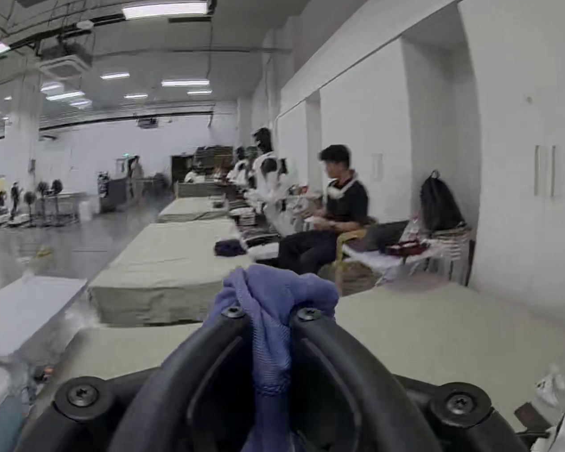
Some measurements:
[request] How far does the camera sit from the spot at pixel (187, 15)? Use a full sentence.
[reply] The distance between the camera and the spot at pixel (187, 15) comes out to 4.41 metres.
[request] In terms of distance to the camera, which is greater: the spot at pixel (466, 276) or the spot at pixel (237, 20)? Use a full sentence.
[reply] As for the spot at pixel (466, 276) and the spot at pixel (237, 20), the farther away is the spot at pixel (237, 20).
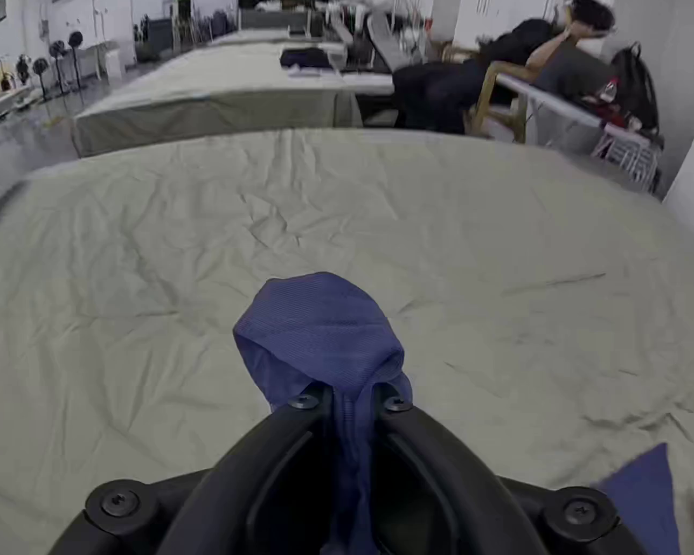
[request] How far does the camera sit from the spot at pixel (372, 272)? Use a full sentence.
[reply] The distance between the camera and the spot at pixel (372, 272) comes out to 0.36 metres.
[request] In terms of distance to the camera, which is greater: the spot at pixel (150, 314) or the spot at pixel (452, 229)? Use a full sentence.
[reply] As for the spot at pixel (150, 314) and the spot at pixel (452, 229), the farther away is the spot at pixel (452, 229).
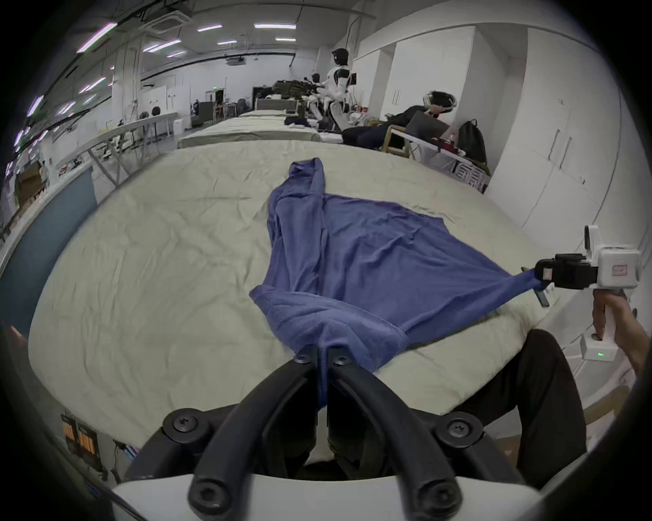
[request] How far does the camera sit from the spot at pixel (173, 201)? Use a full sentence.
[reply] The distance between the camera and the spot at pixel (173, 201) comes out to 0.36 metres.
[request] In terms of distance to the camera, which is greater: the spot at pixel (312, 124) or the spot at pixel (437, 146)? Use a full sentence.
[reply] As for the spot at pixel (312, 124) and the spot at pixel (437, 146), the farther away is the spot at pixel (312, 124).
